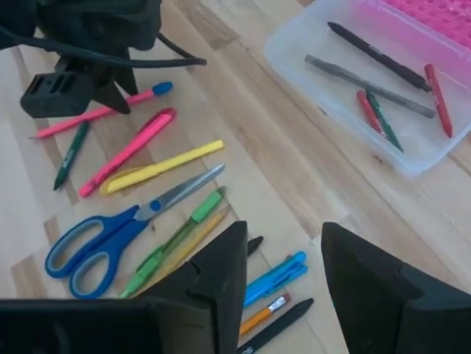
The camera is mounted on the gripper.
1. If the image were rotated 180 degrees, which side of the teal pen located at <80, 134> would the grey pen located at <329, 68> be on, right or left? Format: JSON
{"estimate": "left"}
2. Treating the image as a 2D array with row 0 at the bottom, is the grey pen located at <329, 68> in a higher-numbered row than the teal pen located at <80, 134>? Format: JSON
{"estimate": "yes"}
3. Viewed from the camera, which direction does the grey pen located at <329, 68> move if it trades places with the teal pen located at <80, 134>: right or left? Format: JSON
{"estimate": "left"}
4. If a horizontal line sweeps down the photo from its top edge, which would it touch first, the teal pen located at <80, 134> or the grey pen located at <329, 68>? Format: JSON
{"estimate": "the grey pen"}
